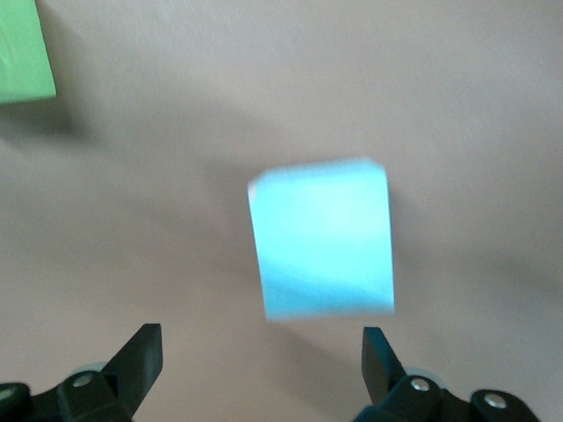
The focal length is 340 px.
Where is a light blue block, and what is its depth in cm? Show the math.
Pixel: (321, 224)
Endpoints: (256, 243), (390, 235)
Size in pixels = sqrt((390 - 256)**2 + (243 - 235)**2) = 134 px
Actual size ~ 5.6 cm
Depth = focal length * actual size / size in pixels = 340 * 5.6 / 134 = 14.2 cm
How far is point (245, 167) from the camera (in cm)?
20.4
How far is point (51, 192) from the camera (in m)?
0.22
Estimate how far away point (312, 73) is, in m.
0.19
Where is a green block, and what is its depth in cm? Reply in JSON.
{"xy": [26, 76], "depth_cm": 19.3}
